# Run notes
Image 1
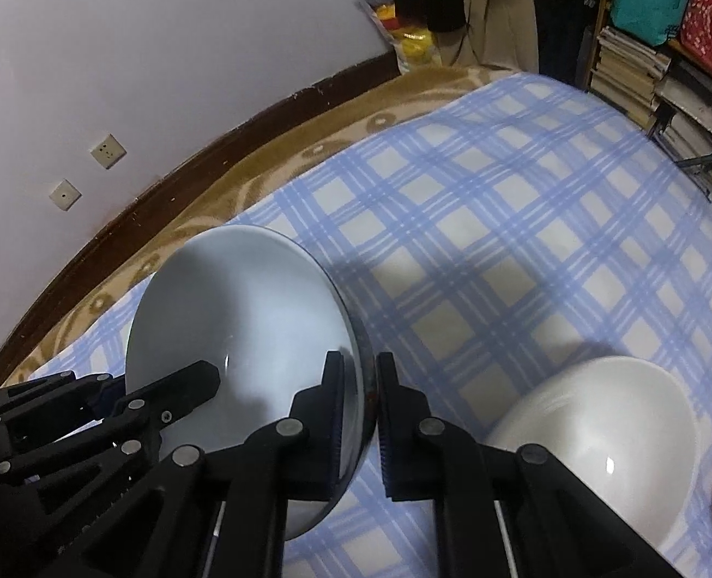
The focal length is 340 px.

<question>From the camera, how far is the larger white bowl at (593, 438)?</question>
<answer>146 millimeters</answer>
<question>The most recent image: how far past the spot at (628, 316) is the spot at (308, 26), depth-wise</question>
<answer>571 millimeters</answer>
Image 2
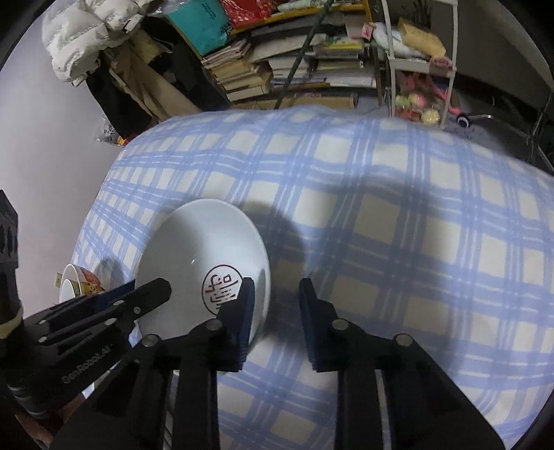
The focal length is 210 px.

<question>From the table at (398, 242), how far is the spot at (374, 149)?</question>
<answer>80 millimeters</answer>
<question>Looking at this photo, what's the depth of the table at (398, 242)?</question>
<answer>123 millimeters</answer>
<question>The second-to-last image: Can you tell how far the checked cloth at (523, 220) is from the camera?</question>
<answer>223 millimeters</answer>
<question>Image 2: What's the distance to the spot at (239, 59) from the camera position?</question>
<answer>620 millimeters</answer>
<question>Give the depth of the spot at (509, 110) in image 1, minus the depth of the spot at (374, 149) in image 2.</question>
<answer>135 millimeters</answer>
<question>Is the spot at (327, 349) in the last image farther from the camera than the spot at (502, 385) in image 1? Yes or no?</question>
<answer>no</answer>
